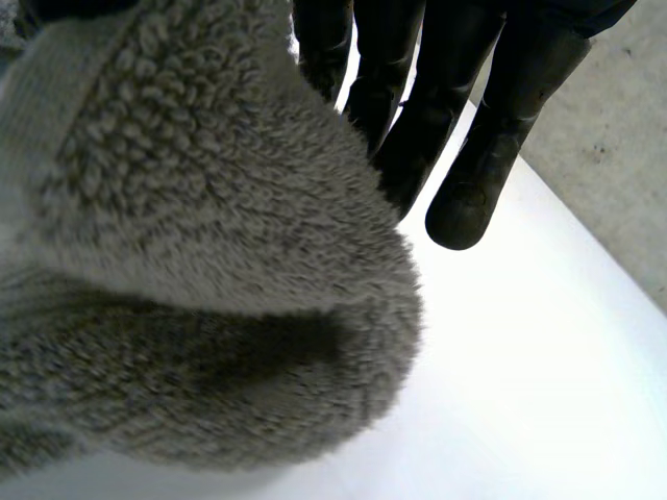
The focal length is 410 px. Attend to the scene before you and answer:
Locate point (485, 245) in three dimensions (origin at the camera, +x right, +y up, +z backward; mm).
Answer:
(139, 1, -367)

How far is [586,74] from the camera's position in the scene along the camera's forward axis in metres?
0.521

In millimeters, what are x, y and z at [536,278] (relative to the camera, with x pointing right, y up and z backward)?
(192, -30, -379)

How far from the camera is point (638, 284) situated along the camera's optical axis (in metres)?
0.541

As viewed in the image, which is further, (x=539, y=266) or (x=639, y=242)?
(x=639, y=242)

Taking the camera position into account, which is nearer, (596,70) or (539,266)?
(539,266)

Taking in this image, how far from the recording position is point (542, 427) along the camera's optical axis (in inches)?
10.54

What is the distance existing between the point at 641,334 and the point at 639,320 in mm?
30

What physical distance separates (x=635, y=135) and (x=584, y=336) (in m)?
0.303

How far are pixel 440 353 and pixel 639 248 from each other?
43.5cm

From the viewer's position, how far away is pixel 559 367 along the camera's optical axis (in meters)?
0.313

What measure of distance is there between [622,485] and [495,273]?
164 millimetres

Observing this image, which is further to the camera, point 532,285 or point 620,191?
point 620,191

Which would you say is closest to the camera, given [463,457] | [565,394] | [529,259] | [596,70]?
[463,457]

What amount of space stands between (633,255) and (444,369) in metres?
0.439

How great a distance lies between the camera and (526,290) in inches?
13.97

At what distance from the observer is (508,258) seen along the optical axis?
0.372 meters

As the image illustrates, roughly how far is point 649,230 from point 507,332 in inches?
14.23

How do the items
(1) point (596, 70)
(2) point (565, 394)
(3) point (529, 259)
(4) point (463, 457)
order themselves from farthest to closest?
(1) point (596, 70) > (3) point (529, 259) > (2) point (565, 394) > (4) point (463, 457)

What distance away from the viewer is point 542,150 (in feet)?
1.887

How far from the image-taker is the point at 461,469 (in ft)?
0.734

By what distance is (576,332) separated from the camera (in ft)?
1.183

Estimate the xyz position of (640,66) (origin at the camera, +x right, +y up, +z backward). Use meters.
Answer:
(0.371, 0.216, -0.486)
